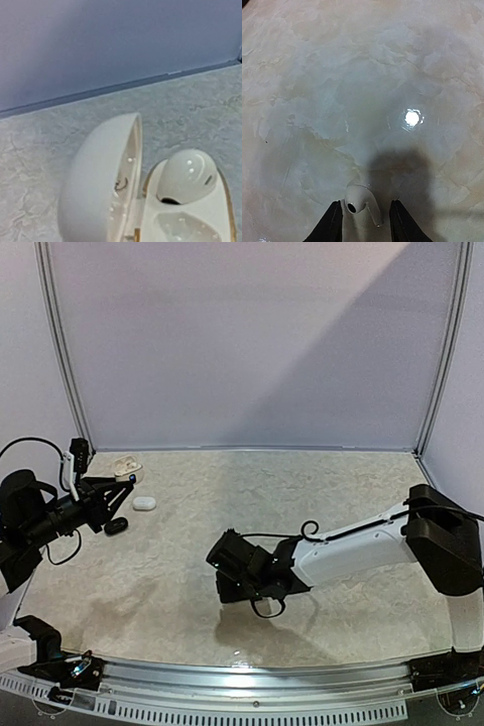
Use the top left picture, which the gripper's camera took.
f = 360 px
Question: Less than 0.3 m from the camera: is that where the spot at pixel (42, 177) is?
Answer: No.

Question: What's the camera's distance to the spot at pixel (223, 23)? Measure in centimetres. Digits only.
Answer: 88.5

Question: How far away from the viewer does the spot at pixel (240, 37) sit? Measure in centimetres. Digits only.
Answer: 96.0

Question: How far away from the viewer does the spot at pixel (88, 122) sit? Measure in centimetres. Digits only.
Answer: 62.8

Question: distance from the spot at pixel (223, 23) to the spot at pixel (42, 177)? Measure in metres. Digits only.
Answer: 0.629

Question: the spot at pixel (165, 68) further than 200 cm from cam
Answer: No.

